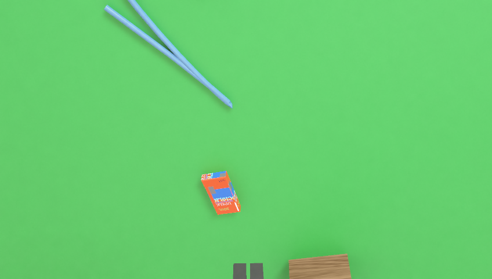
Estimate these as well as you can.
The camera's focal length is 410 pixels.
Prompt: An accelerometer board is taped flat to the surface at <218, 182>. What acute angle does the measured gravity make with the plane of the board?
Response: 90°

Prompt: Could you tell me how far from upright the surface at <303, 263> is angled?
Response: 0°

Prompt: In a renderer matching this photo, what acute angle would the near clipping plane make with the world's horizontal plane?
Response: 41°

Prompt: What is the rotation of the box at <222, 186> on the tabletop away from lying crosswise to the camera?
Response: 75°

